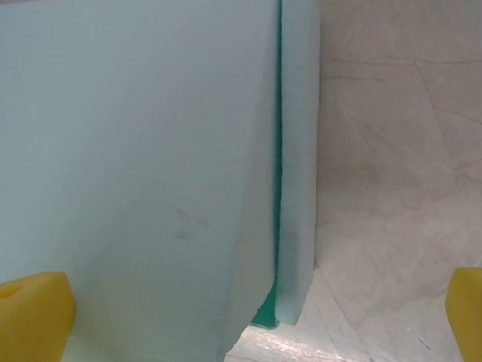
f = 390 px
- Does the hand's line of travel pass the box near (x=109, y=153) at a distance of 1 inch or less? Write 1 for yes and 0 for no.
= 0
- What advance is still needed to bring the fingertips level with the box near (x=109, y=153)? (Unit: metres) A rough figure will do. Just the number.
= 0.03
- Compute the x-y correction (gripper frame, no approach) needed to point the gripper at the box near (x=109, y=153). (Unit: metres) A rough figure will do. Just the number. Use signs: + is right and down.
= -0.04, -0.02
